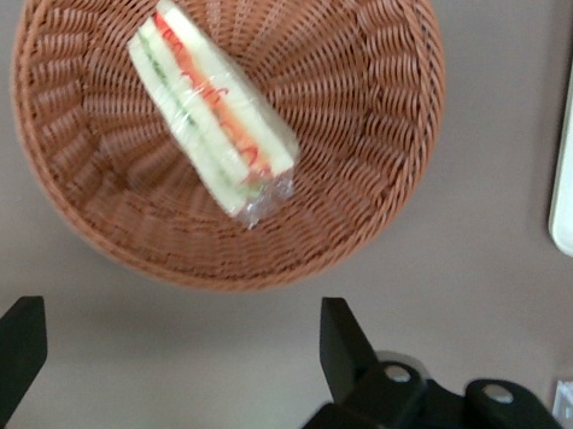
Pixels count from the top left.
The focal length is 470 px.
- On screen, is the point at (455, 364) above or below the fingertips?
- Below
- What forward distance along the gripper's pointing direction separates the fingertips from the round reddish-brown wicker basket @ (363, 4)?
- 177 mm
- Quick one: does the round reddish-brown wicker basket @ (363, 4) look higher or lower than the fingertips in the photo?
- Higher
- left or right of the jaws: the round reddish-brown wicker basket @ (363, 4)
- Right
